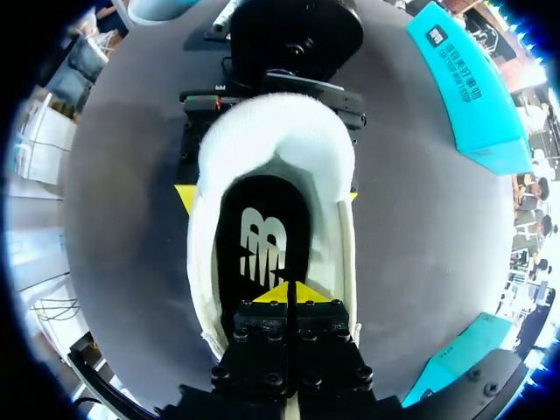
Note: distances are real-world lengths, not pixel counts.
Question: Kindly provide the distance between the spot at (419,211) and the spot at (416,268).
Answer: 72 millimetres.

Question: Distance of the spot at (381,238) from the lens?
Answer: 177 millimetres.

Question: which one closer to camera, the spot at (164,88) or the black insole at (262,232)?
Answer: The black insole at (262,232).

Question: Along the viewing direction, how far away is the spot at (419,211)?
Answer: 187 millimetres.

Question: How far into the scene is the spot at (360,184), counting from the camera?
Answer: 173 millimetres.

Question: Measure how far the spot at (399,345) and the black insole at (262,232) are from each other.
Answer: 269 millimetres.

Question: camera to the spot at (162,310) distance pls
Answer: 141 millimetres.

Question: Compute the depth of the spot at (416,268) in camera coordinates.
Answer: 188 millimetres.

